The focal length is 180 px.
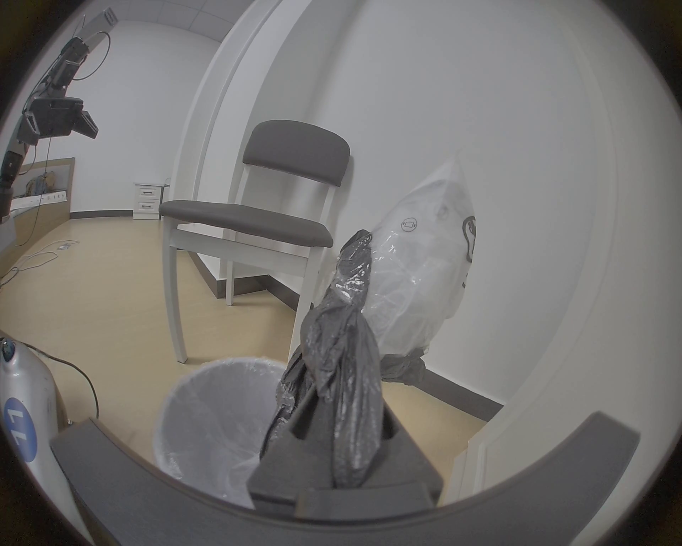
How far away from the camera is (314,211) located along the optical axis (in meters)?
0.757

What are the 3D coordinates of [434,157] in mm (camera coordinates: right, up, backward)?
(294, 362, -480)

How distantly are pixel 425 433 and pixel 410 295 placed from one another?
57.7cm

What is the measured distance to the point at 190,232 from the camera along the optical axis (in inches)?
11.80

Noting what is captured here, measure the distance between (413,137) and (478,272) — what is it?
0.477 m

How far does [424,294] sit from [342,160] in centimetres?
66.7

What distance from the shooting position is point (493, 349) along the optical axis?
0.434m

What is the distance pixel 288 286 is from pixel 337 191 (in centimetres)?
50.6

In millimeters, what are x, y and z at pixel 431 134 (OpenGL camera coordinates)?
(293, 446, -469)

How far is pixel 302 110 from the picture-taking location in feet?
2.341

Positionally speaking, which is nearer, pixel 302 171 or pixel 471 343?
pixel 471 343

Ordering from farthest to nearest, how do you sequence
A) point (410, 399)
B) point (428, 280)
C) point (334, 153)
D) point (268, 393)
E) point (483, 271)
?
point (334, 153), point (410, 399), point (483, 271), point (268, 393), point (428, 280)

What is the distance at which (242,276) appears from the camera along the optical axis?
2.765ft

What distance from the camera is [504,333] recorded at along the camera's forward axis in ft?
1.358

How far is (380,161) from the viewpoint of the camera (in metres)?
0.582

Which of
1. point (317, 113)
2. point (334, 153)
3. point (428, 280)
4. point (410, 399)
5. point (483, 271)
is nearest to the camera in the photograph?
point (428, 280)

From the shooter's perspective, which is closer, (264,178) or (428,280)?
(428,280)

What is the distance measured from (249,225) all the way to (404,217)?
28.2 cm

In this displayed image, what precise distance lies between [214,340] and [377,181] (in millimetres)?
795

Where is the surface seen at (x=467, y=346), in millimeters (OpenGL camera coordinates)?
(395, -225, -479)

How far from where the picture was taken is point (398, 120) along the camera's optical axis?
20.44 inches

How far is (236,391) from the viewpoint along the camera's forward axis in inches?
9.57

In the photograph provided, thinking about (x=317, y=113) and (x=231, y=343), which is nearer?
(x=231, y=343)
